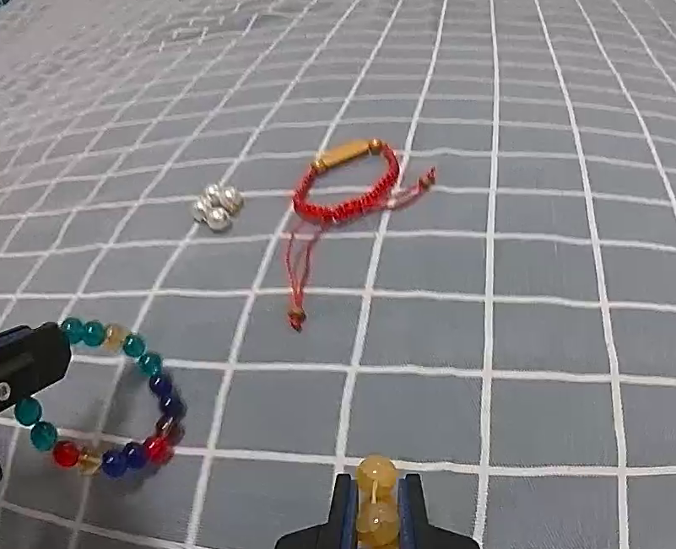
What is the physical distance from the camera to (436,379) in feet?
0.605

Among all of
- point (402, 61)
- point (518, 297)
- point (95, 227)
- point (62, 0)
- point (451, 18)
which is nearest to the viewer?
point (518, 297)

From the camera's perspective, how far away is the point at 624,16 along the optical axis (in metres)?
0.463

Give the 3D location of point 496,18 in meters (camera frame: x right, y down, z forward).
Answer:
(0.149, -0.262, 0.460)

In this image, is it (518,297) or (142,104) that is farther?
(142,104)

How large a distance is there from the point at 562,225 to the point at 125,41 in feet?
1.906

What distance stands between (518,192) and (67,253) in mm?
250

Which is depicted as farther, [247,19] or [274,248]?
[247,19]

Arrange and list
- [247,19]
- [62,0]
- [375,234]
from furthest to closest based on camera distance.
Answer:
[62,0] > [247,19] > [375,234]

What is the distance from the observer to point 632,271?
206mm

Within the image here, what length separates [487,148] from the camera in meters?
0.284

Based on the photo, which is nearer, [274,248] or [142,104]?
[274,248]

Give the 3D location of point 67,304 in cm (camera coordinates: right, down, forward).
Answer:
(-14.1, 1.0, 24.4)

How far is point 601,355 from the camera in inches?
7.09

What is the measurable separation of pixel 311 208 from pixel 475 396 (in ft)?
0.405

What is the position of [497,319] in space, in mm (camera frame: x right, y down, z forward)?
(63, 17, 198)

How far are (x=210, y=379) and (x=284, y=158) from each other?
15.1 centimetres

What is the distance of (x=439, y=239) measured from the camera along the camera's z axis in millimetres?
234

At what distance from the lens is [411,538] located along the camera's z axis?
0.089 m

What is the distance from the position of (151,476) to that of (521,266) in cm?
17.3

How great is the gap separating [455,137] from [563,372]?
0.167 m

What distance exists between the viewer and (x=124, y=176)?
0.325 metres

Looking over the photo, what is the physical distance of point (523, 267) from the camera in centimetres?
21.5
